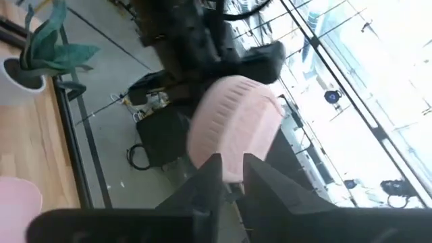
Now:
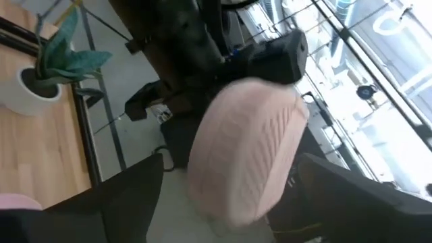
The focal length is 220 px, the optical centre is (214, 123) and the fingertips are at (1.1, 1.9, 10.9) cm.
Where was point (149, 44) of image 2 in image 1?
[160, 40]
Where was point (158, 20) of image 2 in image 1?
[173, 21]
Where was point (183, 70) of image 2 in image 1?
[186, 64]
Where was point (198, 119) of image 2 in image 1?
[194, 104]
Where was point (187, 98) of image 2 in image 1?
[186, 88]
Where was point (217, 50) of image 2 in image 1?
[214, 51]
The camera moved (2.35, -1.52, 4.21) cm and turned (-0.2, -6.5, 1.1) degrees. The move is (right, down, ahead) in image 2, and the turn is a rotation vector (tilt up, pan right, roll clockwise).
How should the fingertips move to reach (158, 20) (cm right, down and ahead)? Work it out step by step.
Match in image 1: (173, 21)
Lens distortion: small
Corrected for the turn = (173, 21) rotated by (0.2, 6.5, -1.1) degrees = (196, 22)
Shift in x = 196 - 158 = 38 px
Pixels from centre = 196 - 214 = -18 px
Depth = (focal length × move right - pixels from centre × move ahead) / shift = (220 × 2.35 - (-18) × 4.21) / 38 = (517 - (-75.78)) / 38 = 592.78 / 38 = 15.6 cm
Right of the camera = (x - centre x) × depth / focal length = (158 - 214) × 15.6 / 220 = -4.0 cm
Down from the camera = (y - centre y) × depth / focal length = (20 - 123) × 15.6 / 220 = -7.3 cm
Offset = (right, down, depth) - fingertips = (-4.0, -7.3, 15.6) - (1.1, 1.9, 10.9) = (-5.1, -9.2, 4.7) cm
Is that point where the fingertips would close? no
